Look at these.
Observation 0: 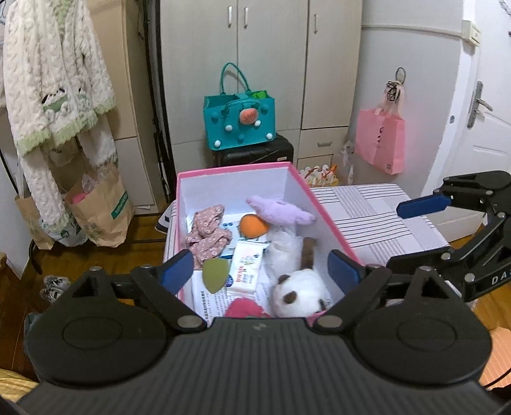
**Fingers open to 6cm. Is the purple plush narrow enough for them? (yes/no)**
yes

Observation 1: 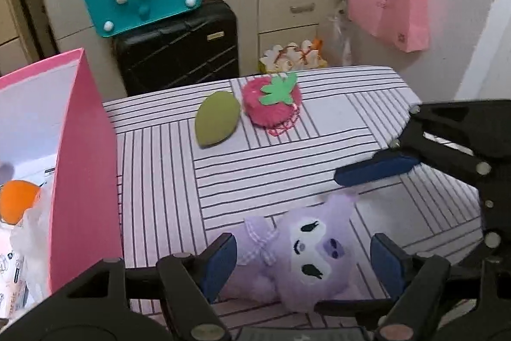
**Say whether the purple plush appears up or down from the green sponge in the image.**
down

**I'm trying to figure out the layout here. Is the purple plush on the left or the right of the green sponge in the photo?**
right

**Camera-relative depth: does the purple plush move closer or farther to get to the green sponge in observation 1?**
farther

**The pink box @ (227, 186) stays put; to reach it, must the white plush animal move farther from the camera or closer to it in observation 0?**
farther

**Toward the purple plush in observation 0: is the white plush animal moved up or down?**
up

